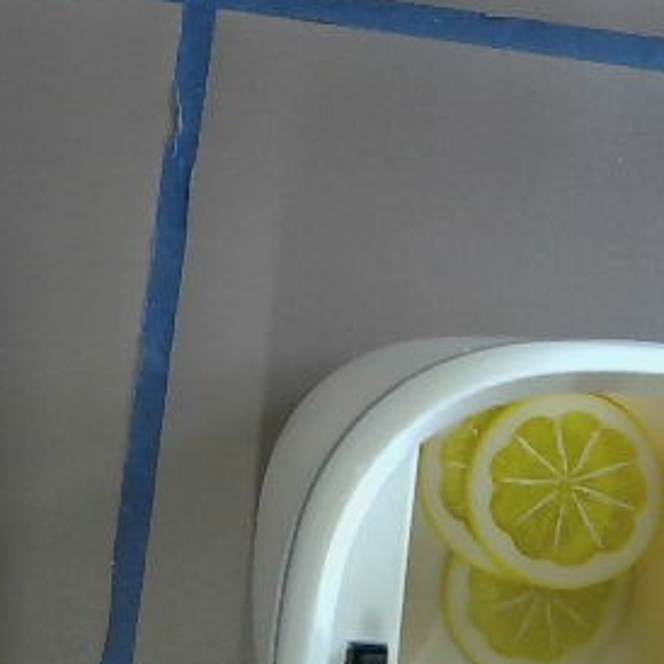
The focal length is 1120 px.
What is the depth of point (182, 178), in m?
0.339
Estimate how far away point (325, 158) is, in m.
0.341
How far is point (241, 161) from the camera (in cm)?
34.0
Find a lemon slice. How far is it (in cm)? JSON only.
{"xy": [565, 471], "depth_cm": 33.1}
